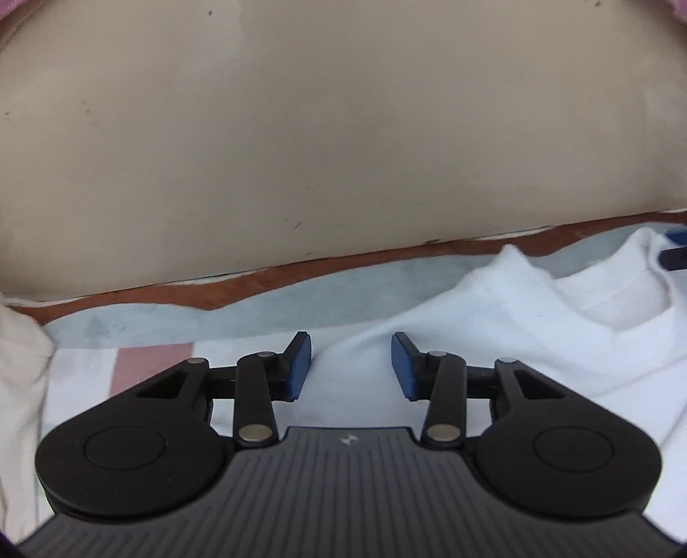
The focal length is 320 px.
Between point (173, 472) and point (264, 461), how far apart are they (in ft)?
0.061

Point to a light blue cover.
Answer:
(171,317)

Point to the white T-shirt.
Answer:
[536, 326]

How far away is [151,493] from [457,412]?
6.9 cm

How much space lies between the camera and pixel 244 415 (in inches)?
2.75

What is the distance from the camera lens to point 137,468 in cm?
4.5

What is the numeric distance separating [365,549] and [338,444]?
2.6cm

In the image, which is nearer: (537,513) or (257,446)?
(537,513)

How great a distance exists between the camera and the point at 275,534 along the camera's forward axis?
1.48 inches

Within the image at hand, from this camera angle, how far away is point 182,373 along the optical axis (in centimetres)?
8.9

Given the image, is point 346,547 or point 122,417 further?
point 122,417

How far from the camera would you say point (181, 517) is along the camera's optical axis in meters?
0.037

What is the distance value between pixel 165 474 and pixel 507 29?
0.253 m

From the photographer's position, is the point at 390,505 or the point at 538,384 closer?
the point at 390,505

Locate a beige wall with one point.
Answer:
(343,128)

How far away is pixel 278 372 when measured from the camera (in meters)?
0.103

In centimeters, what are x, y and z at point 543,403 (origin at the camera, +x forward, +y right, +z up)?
(6.6, 5.1, -3.1)

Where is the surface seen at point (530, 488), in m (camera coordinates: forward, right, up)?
(0.042, 0.034, -0.038)

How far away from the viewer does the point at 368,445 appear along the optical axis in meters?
0.060

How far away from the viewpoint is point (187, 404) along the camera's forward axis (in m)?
0.070
